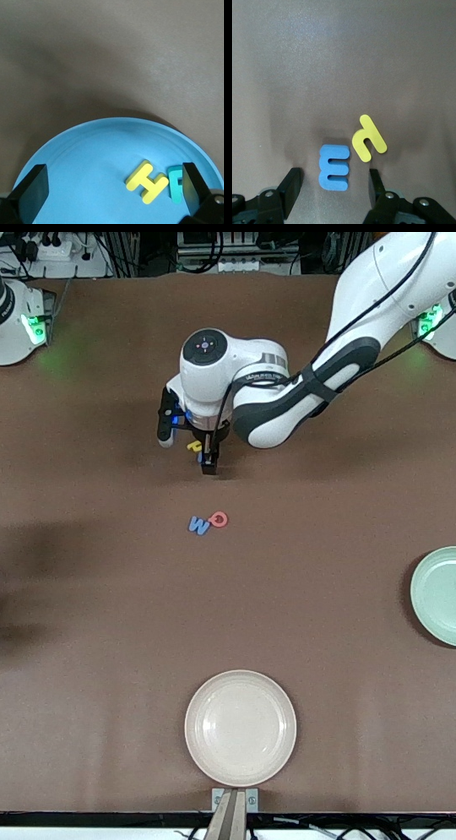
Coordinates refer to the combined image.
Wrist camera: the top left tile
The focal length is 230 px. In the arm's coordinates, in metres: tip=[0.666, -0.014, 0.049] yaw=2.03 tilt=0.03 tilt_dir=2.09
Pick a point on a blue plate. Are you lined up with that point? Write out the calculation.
Blue plate: pixel (83, 168)
Where the gripper would land: (117, 141)
Offset right in the picture: about -0.033 m
Offset up in the picture: about -0.025 m
Picture right, in the arm's axes = (cos(yaw), sin(yaw)) = (cos(2.03), sin(2.03)) = (-0.443, 0.896)
Picture up, in the arm's axes = (-sin(yaw), cos(yaw)) = (-0.896, -0.443)
Move = offset right * picture right + offset up * picture up = -0.033 * (-0.443, 0.896) + (-0.025) * (-0.896, -0.443) = (0.037, -0.018) m
Target = tip + move = (0.666, -0.014) + (0.037, -0.018) = (0.703, -0.032) m
Length of the move = sqrt(0.037^2 + (-0.018)^2) = 0.041 m
Lined up (within 0.02 m)? 0.041 >= 0.02, so no
